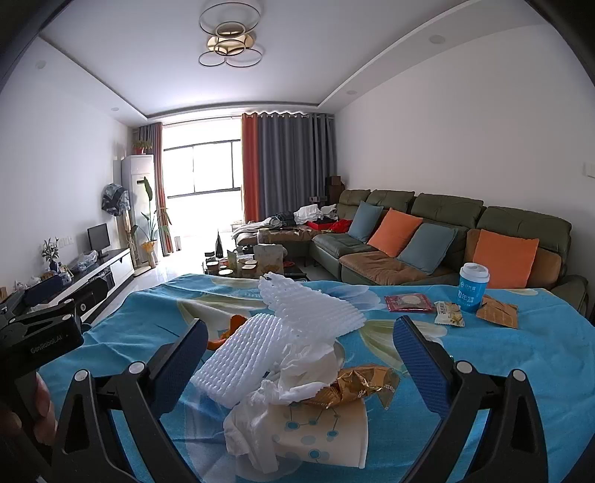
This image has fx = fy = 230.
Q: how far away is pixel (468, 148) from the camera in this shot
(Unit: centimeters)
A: 125.6
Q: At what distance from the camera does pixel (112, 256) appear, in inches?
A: 79.4
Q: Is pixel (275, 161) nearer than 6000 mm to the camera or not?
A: Yep.
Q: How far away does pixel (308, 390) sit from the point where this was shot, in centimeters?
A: 12.8
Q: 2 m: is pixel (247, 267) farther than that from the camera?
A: Nope.
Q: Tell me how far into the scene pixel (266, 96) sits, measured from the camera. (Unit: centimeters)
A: 276.9
